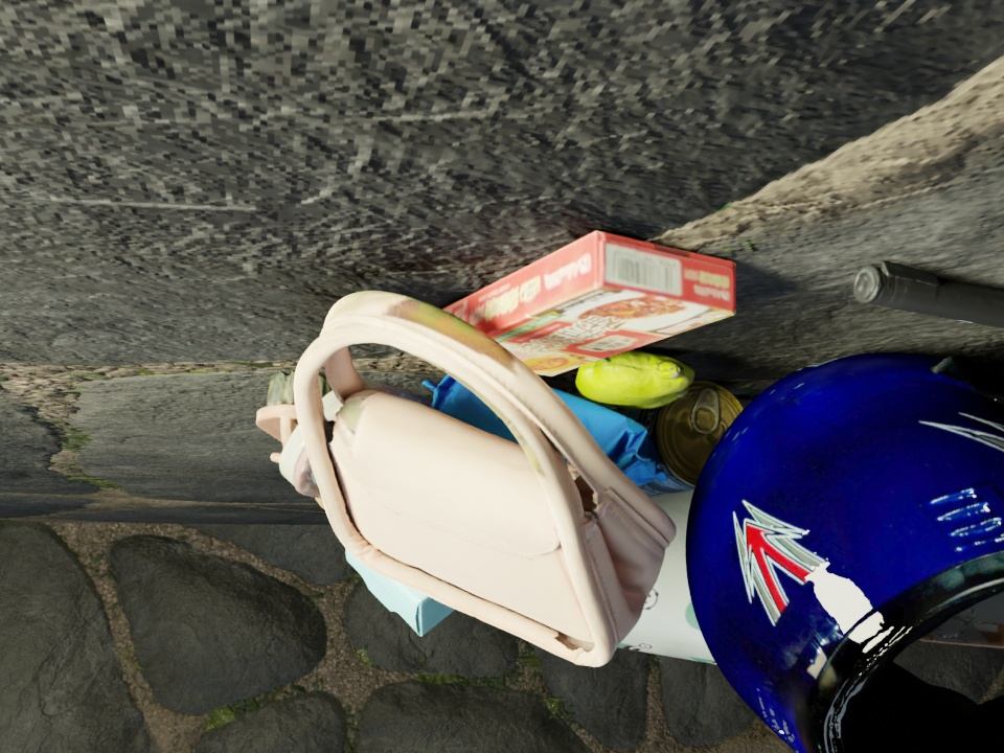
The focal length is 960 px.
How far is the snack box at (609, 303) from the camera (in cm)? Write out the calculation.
Edge pixels: (489, 337), (727, 259)
Real size ≈ 11.8 cm
Size in pixels = sqrt((727 - 489)^2 + (337 - 259)^2) = 250 px
Distance = focal length * real size / size in pixels = 960 * 11.8 / 250 = 45.3 cm
